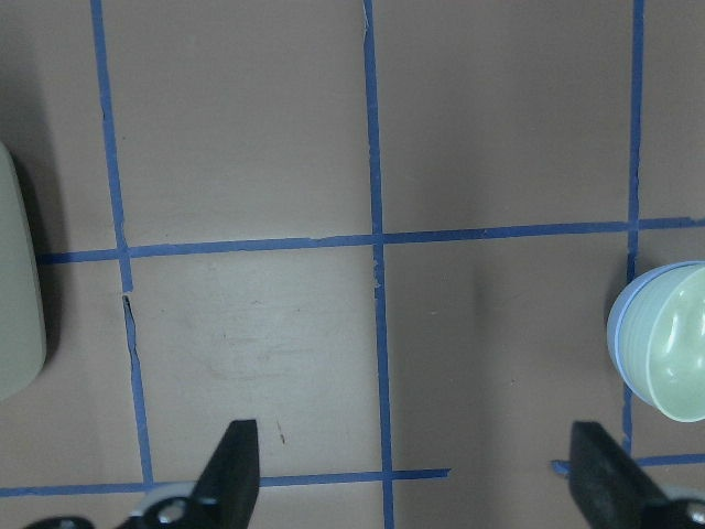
Point (x=261, y=382) — depth?
A. 0.508 metres
B. 0.737 metres
-> A
Point (x=121, y=198) is less than 0.3 metres from camera, true?
A. No
B. Yes
-> A
Determine whether point (x=166, y=203) is located at a distance greater than 0.22 metres from the camera.
A. Yes
B. No
-> A
Quick one: depth of point (x=539, y=171)?
A. 0.474 metres
B. 0.709 metres
-> A
